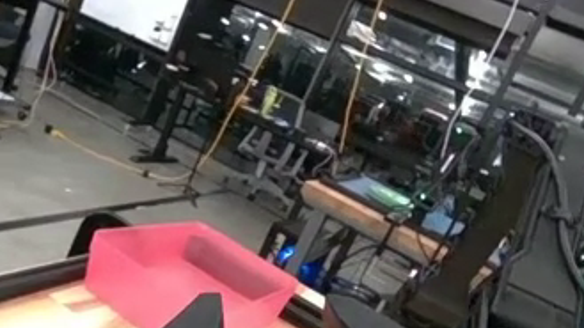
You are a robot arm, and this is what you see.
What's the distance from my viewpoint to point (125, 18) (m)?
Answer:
Roughly 4.71 metres.
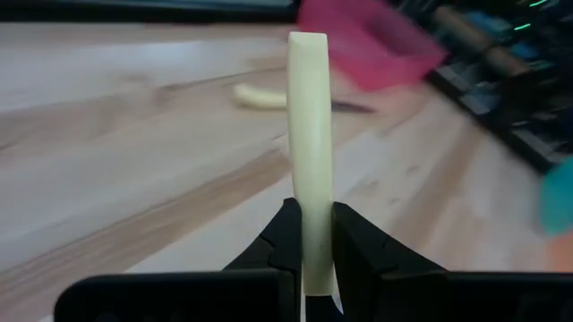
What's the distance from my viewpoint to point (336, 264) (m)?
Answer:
Roughly 0.09 metres.
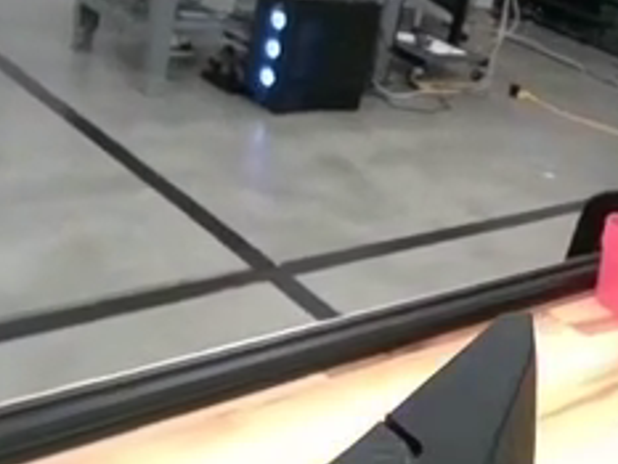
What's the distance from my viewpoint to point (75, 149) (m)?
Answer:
Roughly 2.88 metres.
